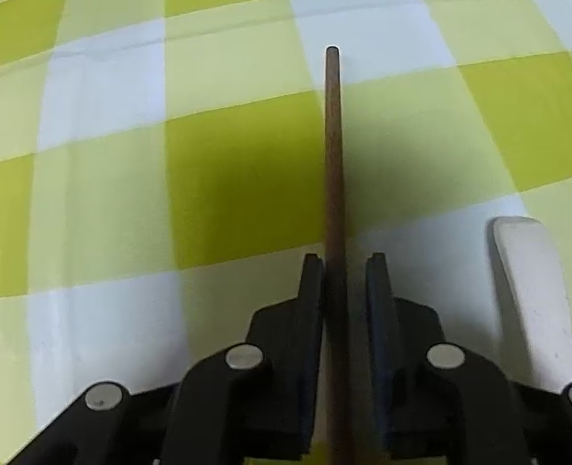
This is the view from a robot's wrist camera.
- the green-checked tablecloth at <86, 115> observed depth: 165mm
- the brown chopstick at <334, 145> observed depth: 151mm
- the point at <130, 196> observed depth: 150mm
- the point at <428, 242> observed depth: 135mm
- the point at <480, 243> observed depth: 134mm
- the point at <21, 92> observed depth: 174mm
